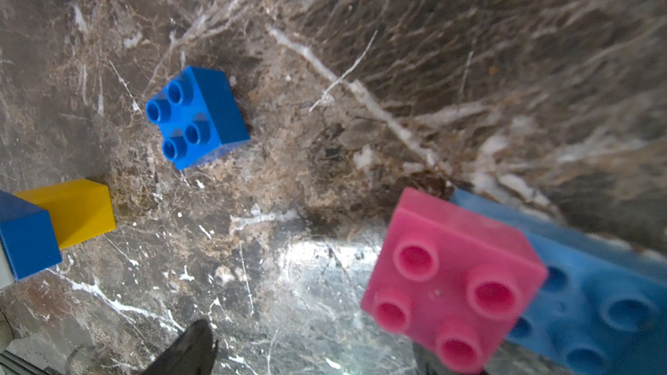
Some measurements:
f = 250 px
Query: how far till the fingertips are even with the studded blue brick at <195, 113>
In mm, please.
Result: 43 millimeters
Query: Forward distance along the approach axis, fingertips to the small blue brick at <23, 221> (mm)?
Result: 47 millimeters
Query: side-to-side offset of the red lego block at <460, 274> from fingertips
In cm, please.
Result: 3.3 centimeters to the right
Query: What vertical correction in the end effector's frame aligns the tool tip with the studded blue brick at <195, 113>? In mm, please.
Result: 67 millimeters up
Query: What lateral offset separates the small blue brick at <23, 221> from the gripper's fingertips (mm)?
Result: 153 millimeters to the left
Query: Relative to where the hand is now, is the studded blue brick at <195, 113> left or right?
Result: Left
